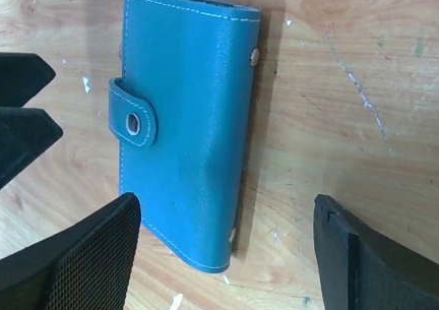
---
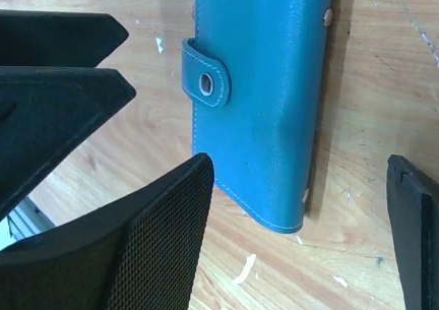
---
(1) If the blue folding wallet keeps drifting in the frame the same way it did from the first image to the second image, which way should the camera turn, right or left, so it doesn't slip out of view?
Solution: Right
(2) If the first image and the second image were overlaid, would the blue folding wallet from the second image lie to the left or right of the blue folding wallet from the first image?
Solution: Right
